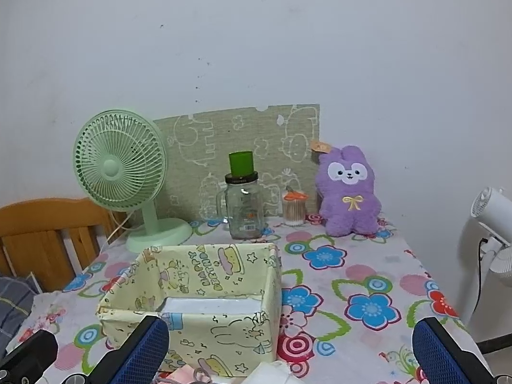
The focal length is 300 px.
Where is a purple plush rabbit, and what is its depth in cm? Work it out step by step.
Position in the image: (352, 206)
Edges: (321, 195), (373, 187)
Span in pixels = √((373 − 321)² + (195 − 187)²) = 53 px
True span ≈ 11.9 cm
Distance = focal length × true span ÷ span in pixels = 300 × 11.9 ÷ 53 = 67.4 cm
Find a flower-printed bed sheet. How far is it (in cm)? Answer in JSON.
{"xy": [354, 295], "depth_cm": 43.9}
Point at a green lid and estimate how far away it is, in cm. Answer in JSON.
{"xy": [240, 161], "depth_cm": 59.1}
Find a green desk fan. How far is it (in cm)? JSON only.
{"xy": [120, 161], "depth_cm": 48.3}
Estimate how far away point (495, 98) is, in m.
0.64
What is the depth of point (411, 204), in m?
0.77
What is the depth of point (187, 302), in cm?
42.1
